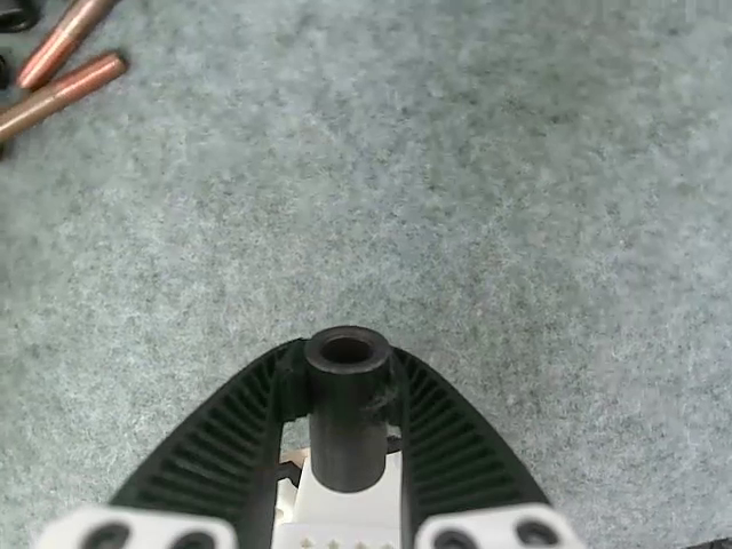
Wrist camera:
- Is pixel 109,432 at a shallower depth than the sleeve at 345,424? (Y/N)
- N
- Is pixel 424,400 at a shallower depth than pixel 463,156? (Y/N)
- Y
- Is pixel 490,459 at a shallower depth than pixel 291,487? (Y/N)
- Y
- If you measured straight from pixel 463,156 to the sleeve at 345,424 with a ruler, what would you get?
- 0.136 metres
